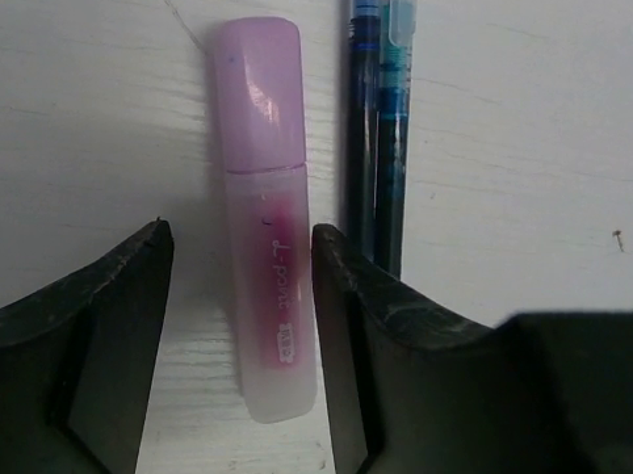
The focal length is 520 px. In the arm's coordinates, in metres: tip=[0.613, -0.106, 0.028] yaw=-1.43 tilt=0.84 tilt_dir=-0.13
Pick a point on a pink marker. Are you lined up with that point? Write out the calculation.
Pink marker: pixel (275, 302)
Going straight down, the gripper lands at: (239, 234)
Error right in the picture ≈ 0.009 m
Error up in the picture ≈ -0.020 m
Picture right, in the arm's axes = (cos(yaw), sin(yaw)) = (cos(-1.43), sin(-1.43)) = (0.140, -0.990)
Picture up, in the arm's axes = (-sin(yaw), cos(yaw)) = (0.990, 0.140)
Move = error right × picture right + error up × picture up = 0.009 × (0.140, -0.990) + (-0.020) × (0.990, 0.140) = (-0.019, -0.012) m
Target = tip + move = (0.613, -0.106) + (-0.019, -0.012) = (0.594, -0.118) m
Length of the move = √((-0.019)² + (-0.012)²) = 0.022 m
Lined up (within 0.02 m)? 0.022 ≥ 0.02, so no
